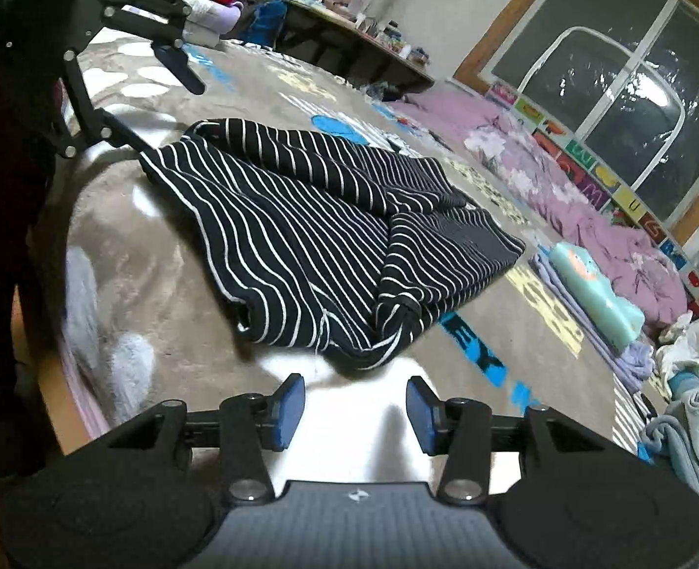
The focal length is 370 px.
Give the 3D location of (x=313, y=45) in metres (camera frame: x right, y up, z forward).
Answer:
(-0.225, 1.479, 1.905)

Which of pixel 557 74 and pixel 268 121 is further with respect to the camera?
pixel 557 74

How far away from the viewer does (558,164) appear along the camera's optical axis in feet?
5.163

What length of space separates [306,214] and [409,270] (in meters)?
0.077

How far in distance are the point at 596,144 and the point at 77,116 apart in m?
2.015

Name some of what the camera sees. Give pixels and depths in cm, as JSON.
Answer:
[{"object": "pink quilt", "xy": [581, 201], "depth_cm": 146.0}, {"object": "grey cartoon-print blanket", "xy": [139, 240], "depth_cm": 15.7}]

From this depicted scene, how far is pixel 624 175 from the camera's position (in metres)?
1.383

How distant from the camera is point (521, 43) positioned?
156.3cm

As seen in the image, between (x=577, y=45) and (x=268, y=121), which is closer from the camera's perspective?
(x=268, y=121)

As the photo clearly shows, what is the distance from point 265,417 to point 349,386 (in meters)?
0.075

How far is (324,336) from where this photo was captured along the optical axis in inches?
6.60

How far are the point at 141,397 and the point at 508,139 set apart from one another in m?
1.765

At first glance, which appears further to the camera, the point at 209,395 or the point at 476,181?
the point at 476,181

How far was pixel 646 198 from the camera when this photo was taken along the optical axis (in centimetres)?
133.6

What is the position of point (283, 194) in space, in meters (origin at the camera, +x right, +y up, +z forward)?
(-0.045, 0.061, 0.240)

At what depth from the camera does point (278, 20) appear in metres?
1.224

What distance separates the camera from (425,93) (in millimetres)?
1940

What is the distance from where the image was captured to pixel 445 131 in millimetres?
1512
